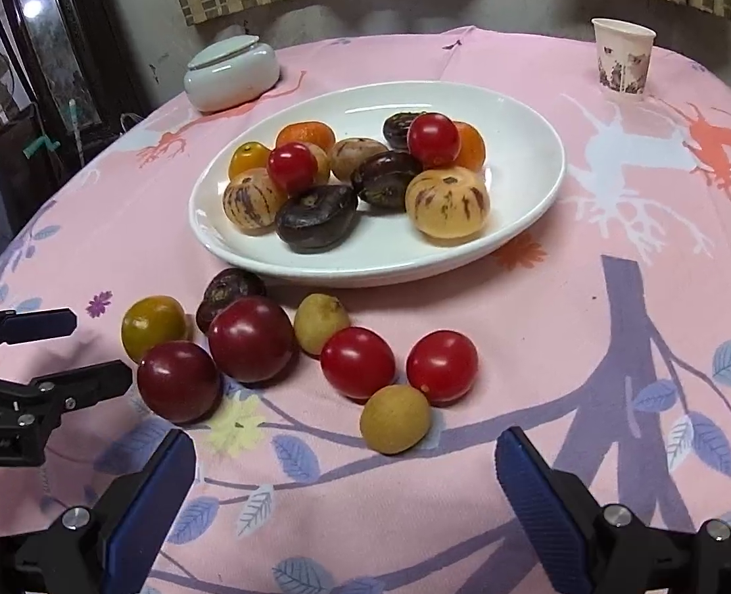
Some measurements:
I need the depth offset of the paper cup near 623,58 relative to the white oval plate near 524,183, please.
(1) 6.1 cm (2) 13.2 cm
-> 1
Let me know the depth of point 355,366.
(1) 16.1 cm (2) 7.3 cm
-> 1
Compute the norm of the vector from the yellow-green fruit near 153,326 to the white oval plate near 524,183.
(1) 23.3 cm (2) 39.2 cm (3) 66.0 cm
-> 1
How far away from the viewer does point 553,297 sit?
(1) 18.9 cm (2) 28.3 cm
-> 1
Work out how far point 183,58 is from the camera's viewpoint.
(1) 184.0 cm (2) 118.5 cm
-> 2
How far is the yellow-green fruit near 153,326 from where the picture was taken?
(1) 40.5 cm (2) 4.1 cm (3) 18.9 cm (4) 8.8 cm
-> 3
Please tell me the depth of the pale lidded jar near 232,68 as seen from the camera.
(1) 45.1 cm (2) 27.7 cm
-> 1
